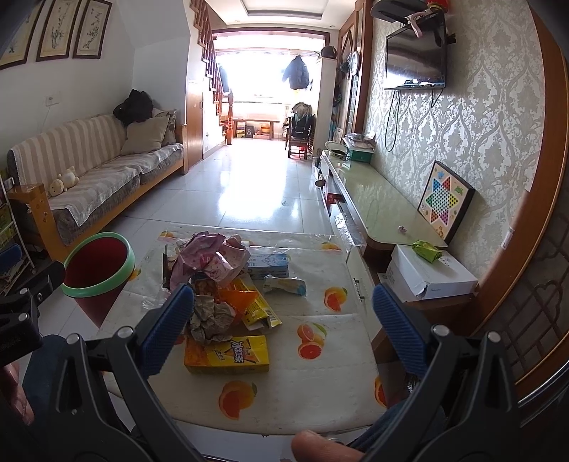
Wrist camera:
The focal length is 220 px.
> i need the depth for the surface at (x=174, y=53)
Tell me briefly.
Estimated at 1.68 meters.
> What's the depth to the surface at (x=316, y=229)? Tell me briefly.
1.55 meters from the camera.
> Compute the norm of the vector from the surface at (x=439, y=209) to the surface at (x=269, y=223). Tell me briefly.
Approximately 1.10 meters.
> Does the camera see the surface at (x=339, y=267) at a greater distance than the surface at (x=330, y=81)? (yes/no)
No
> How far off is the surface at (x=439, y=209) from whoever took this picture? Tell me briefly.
Looks like 0.82 meters.
